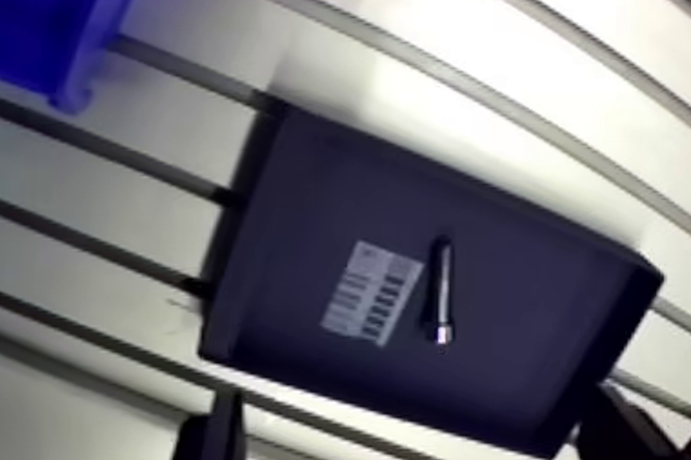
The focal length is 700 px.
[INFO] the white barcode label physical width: 36 mm
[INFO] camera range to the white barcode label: 345 mm
